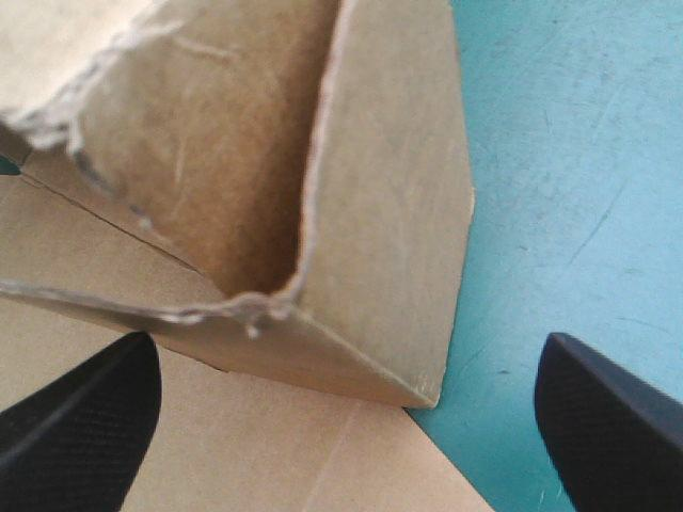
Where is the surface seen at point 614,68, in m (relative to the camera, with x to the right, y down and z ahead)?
(0.132, -0.078, 0.256)

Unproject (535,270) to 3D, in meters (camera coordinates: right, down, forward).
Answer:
(0.087, 0.018, 0.237)

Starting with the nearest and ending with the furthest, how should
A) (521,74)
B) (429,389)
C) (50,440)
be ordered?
(50,440)
(429,389)
(521,74)

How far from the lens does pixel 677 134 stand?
238 millimetres

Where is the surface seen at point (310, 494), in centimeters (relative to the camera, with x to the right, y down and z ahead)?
(-1.3, 11.5, 23.2)

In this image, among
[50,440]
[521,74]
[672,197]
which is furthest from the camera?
[521,74]

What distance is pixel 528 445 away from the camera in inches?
8.50

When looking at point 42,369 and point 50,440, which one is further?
point 42,369

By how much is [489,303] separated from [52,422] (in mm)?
192

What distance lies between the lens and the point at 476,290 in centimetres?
24.1

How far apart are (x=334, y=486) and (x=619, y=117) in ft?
0.694

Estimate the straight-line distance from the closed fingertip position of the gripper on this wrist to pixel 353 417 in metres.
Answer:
0.127

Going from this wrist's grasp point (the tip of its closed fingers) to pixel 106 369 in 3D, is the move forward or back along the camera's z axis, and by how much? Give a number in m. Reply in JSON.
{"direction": "back", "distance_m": 0.024}

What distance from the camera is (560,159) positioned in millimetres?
250

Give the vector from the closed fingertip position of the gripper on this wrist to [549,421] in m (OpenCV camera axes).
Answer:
(0.044, 0.009, -0.007)

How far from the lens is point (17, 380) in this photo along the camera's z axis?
0.294 meters

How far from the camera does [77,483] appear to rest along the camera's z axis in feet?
0.290

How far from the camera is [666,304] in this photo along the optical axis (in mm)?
218

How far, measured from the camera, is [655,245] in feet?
0.742

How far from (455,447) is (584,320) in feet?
0.251

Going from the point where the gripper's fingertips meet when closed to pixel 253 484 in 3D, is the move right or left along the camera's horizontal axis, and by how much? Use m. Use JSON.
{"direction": "left", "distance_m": 0.041}

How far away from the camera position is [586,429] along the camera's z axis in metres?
0.100

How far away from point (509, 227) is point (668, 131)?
82 mm

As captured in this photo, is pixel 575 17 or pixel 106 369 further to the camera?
pixel 575 17

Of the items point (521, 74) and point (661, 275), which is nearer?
point (661, 275)

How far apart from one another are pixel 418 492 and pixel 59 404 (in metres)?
0.175
